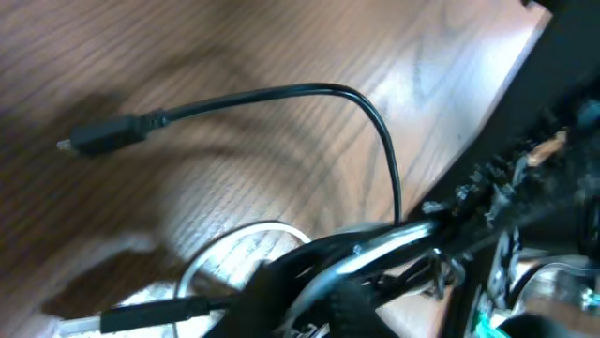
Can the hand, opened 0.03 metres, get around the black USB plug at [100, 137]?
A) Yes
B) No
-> A
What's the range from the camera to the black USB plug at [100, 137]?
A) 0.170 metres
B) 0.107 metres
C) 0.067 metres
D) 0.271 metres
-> B
